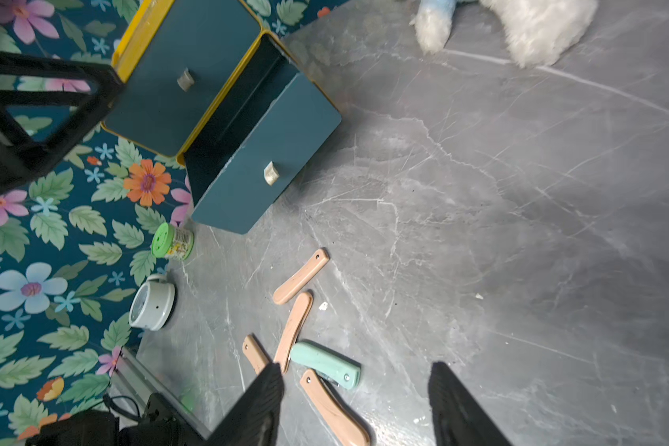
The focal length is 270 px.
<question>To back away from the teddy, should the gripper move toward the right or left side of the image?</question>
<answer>left</answer>
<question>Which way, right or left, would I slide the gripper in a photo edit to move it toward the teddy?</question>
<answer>right</answer>
